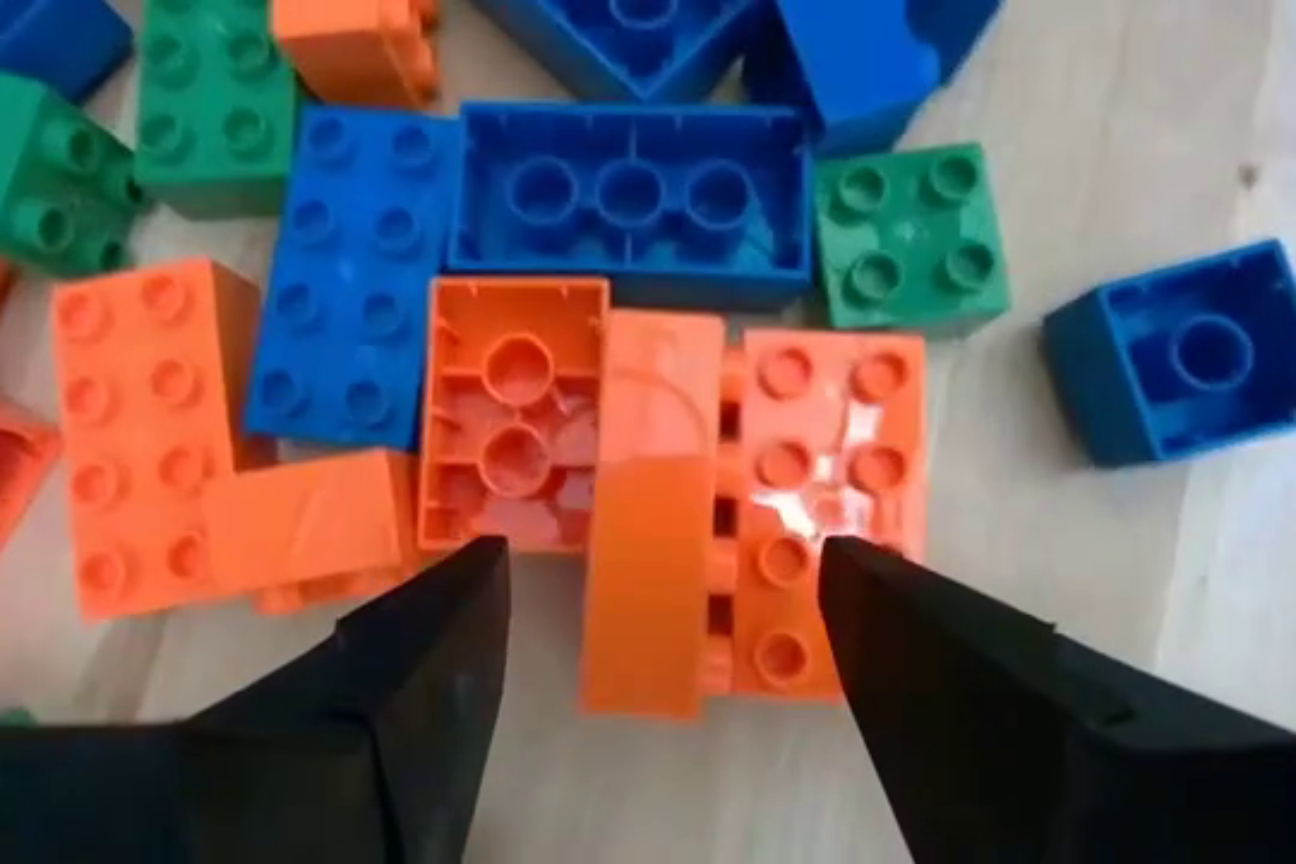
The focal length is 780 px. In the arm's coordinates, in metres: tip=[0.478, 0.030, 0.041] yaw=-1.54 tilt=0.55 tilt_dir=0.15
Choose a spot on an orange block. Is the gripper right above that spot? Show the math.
Orange block: pixel (649, 510)
Spot straight below the gripper: (671, 570)
Offset right in the picture: about -0.003 m
Offset up in the picture: about 0.009 m
Picture right, in the arm's axes = (cos(yaw), sin(yaw)) = (cos(-1.54), sin(-1.54)) = (0.031, -1.000)
Picture up, in the arm's axes = (-sin(yaw), cos(yaw)) = (1.000, 0.031)
Move = offset right * picture right + offset up * picture up = -0.003 * (0.031, -1.000) + 0.009 * (1.000, 0.031) = (0.009, 0.003) m
New position = tip + move = (0.478, 0.030) + (0.009, 0.003) = (0.487, 0.033) m
Distance to move = sqrt(0.009^2 + 0.003^2) = 0.009 m
Lined up (within 0.02 m)? 0.009 < 0.02, so yes
